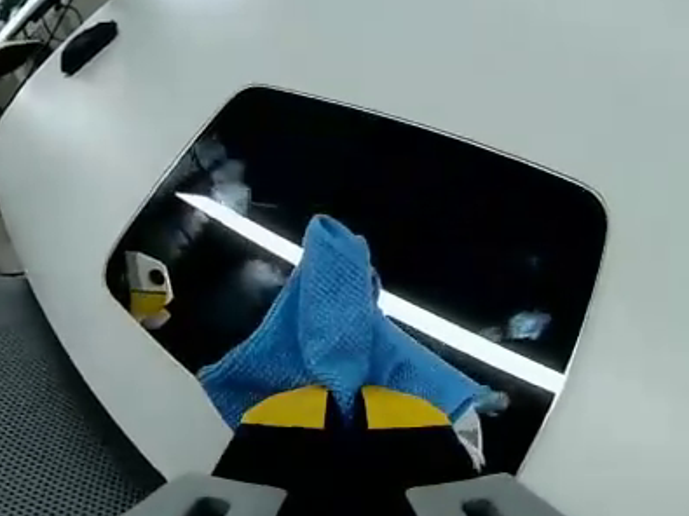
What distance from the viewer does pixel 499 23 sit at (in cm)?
21.2

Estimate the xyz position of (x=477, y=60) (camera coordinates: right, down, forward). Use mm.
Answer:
(87, -123, 198)

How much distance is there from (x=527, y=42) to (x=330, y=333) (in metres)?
0.234

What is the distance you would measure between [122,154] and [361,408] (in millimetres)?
249

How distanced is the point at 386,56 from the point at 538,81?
0.100m

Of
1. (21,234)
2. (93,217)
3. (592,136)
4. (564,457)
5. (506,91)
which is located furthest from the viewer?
(21,234)

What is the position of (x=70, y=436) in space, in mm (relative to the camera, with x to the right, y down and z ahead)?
(-156, 111, 151)

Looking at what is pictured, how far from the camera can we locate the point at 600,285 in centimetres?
13.1

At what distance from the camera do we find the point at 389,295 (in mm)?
146

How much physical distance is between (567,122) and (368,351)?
16.6 centimetres

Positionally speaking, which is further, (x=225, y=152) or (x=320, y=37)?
(x=320, y=37)

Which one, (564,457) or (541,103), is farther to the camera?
(541,103)

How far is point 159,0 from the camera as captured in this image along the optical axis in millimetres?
381

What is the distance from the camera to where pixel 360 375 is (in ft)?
0.333

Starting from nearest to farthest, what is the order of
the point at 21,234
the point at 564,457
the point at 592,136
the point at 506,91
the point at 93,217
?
the point at 564,457 < the point at 592,136 < the point at 506,91 < the point at 93,217 < the point at 21,234

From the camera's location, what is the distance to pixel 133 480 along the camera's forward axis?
0.148 metres

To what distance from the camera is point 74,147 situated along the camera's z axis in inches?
10.21

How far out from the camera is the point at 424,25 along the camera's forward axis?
0.729 ft

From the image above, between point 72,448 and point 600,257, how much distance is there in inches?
11.20

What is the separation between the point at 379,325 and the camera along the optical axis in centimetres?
11.0

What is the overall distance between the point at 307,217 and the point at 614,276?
14.5 cm

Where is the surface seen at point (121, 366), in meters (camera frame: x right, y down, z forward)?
(-0.116, 0.061, 0.162)

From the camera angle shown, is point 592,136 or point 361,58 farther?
point 361,58
